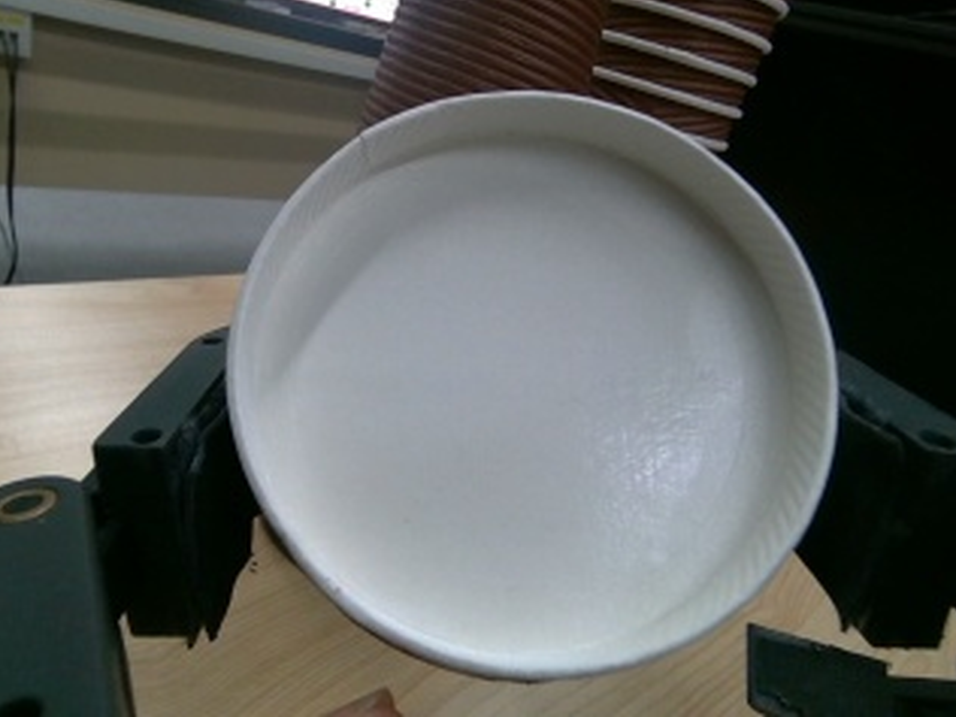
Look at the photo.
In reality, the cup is 7.1 centimeters wide.
